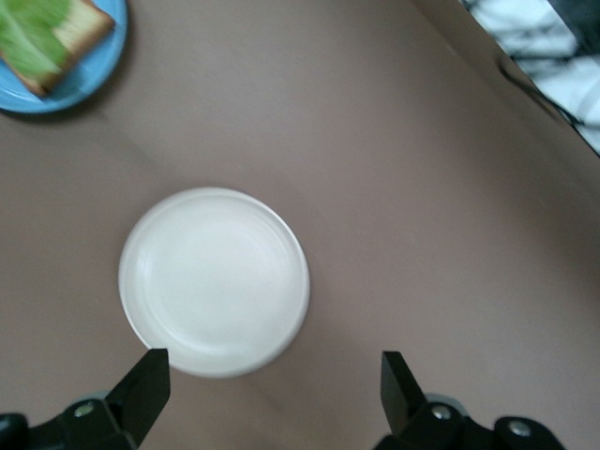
What's the z-distance of the spot at [415, 99] from the camera, in centimeters?
41.3

Any idea how far the spot at [215, 208] is from the spot at [415, 99], in centimeters?
25.8

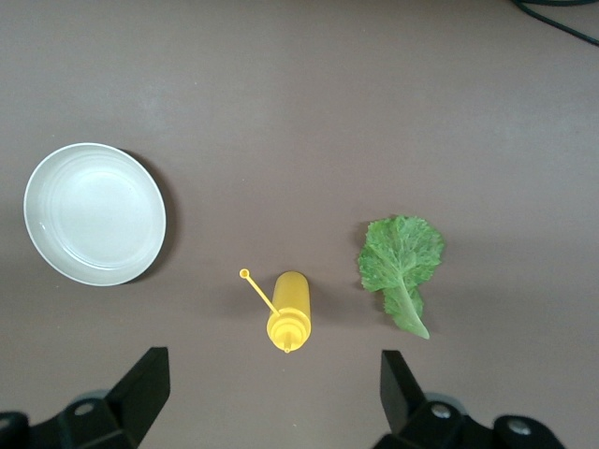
What's the z-distance of the spot at [153, 285] from the camera, in centimeters?
53.8

Any idea how far the spot at [43, 181] is from the spot at [65, 67], in centimeters?
15.8

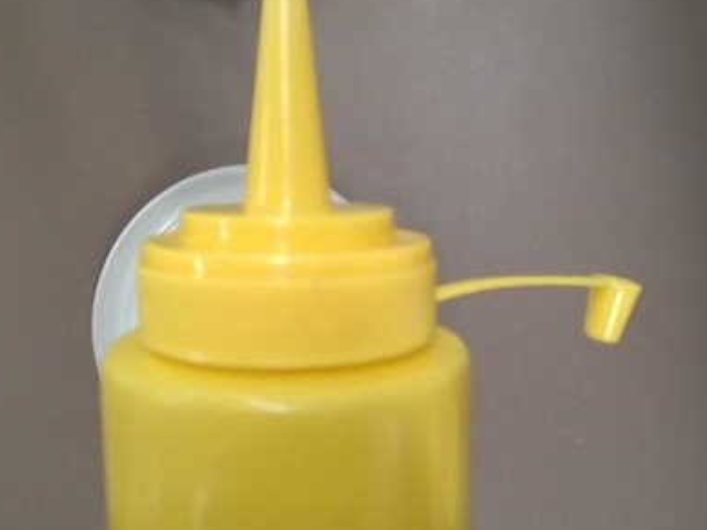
What's the z-distance of the spot at [531, 104] from the camera, in centimeters?
46.8

Any idea how far the spot at [585, 70] is from the spot at [698, 93], in centimeters?
7.4

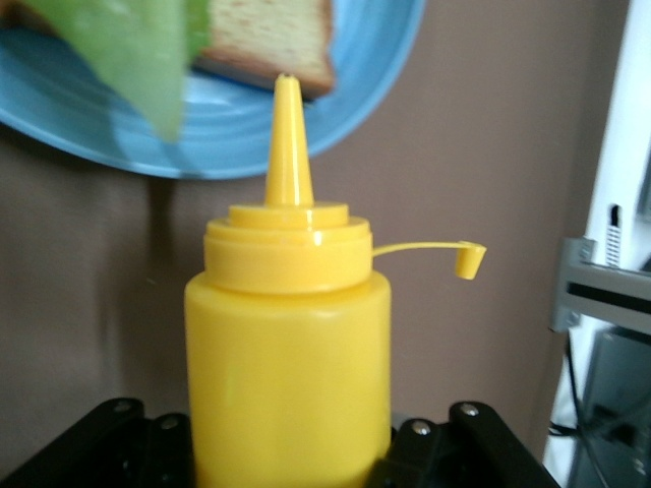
What's the z-distance of the spot at [539, 294] from the camera, in centimeters?
32.7

Any idea how far the spot at [539, 294] is from the spot at [367, 379], in centimeters?
29.2

